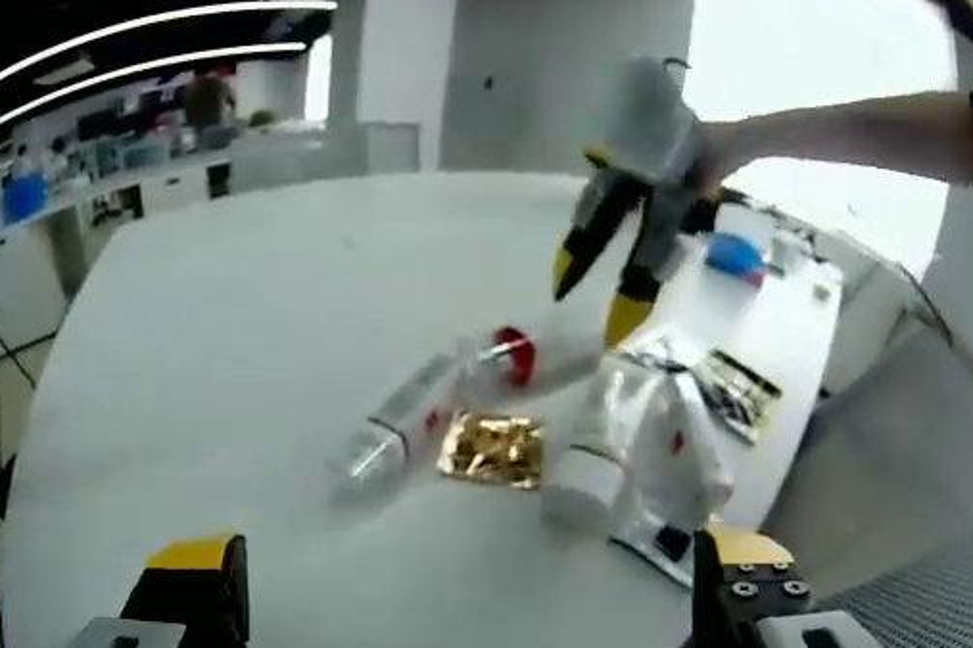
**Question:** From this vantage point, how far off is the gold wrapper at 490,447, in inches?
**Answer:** 10.1 in

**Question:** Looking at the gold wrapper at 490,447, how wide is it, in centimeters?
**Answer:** 6.4 cm

